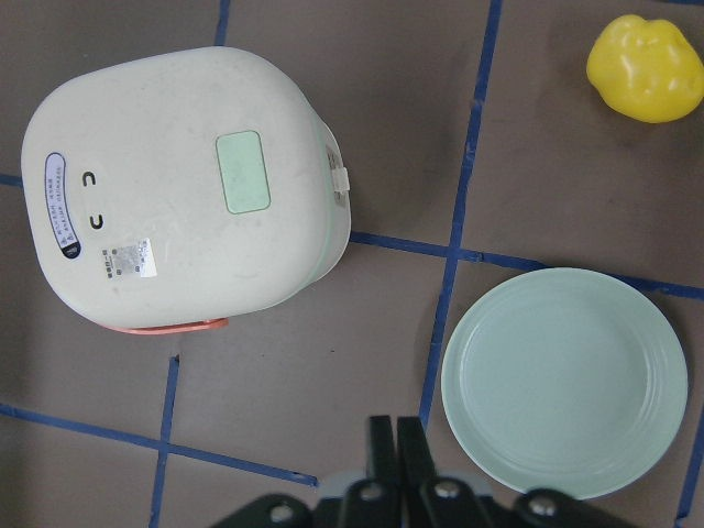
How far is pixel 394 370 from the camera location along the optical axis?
1.567 feet

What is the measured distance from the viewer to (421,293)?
1.538 ft

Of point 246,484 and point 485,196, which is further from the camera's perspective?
point 246,484

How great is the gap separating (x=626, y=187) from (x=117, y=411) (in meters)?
0.528

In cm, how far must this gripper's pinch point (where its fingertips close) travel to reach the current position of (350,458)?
35.3

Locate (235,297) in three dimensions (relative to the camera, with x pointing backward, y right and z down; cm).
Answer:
(-30.4, -7.0, 2.0)

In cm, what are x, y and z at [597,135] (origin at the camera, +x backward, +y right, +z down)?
(-43.7, 20.8, -11.0)

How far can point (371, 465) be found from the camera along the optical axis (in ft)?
0.430

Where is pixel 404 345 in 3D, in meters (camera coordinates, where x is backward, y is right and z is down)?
(-0.475, 0.046, 0.076)

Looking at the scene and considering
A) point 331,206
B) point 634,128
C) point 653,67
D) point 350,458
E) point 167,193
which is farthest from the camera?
point 350,458

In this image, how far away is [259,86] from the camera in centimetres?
28.9

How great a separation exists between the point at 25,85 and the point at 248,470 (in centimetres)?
44.5

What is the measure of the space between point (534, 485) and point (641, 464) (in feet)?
0.303

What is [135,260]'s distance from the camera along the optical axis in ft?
0.987

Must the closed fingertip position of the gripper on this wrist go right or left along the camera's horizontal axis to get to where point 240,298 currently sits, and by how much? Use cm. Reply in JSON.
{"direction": "left", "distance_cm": 8.0}

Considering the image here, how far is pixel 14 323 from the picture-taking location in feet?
1.744

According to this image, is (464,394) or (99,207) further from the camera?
(464,394)

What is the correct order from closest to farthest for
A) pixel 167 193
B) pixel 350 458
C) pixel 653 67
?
pixel 167 193 → pixel 653 67 → pixel 350 458

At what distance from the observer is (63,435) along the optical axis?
531 millimetres

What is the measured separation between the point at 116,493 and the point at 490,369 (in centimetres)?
40.0

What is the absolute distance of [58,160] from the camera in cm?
30.3

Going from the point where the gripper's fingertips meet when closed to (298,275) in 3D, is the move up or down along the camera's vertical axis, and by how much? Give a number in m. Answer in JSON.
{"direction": "up", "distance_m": 0.051}

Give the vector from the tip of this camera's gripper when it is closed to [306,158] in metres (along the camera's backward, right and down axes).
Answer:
(-0.134, -0.039, -0.118)

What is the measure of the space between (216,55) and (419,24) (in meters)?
0.229

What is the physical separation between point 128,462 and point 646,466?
49.0 cm

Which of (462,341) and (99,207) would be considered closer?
(99,207)

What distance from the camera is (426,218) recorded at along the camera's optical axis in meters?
0.463
